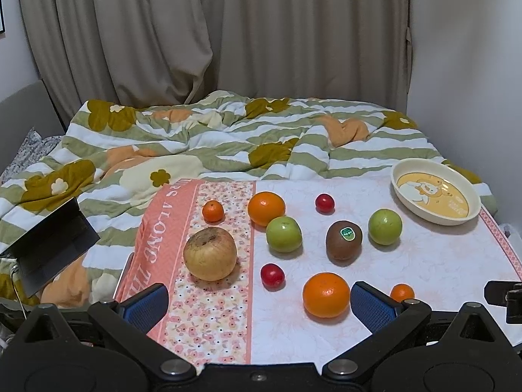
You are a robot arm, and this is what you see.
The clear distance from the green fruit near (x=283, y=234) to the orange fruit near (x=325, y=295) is 2.7 in.
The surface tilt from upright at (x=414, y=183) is 86°.
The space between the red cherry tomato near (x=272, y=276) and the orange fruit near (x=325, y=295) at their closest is 1.5 in.
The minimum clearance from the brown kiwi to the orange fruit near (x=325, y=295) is 2.1 in.
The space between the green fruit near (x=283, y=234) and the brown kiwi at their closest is 1.5 in.
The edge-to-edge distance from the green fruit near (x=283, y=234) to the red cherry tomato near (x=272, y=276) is 1.2 in.
